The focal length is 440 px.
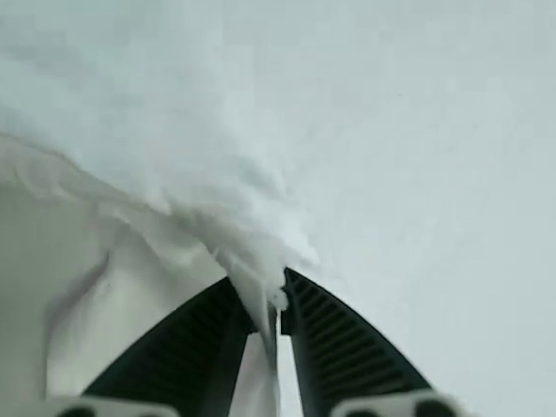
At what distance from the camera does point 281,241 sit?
24.9 centimetres

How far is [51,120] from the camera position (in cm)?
23.0

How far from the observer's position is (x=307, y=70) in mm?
251

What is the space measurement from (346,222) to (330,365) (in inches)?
6.88

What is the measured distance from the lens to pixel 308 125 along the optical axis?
0.255m

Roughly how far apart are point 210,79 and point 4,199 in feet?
0.427

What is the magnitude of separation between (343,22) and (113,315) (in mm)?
209

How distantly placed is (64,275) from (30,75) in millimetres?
110

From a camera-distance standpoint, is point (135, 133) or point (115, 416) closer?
point (115, 416)

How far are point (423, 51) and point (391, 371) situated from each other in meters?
0.217

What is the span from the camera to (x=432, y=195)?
26.6 cm

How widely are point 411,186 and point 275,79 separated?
103 mm

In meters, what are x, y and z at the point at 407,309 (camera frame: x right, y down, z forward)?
(0.082, 0.064, 0.274)

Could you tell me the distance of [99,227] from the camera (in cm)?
25.1

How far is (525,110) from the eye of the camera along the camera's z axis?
0.870ft

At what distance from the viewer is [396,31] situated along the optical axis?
25.2cm

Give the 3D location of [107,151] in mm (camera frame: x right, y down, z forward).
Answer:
(-89, -30, 233)

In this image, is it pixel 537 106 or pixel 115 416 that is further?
pixel 537 106

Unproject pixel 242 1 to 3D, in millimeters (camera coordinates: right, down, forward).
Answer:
(-19, -113, 243)

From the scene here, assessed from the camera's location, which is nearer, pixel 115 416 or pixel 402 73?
pixel 115 416

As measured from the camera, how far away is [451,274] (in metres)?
0.274
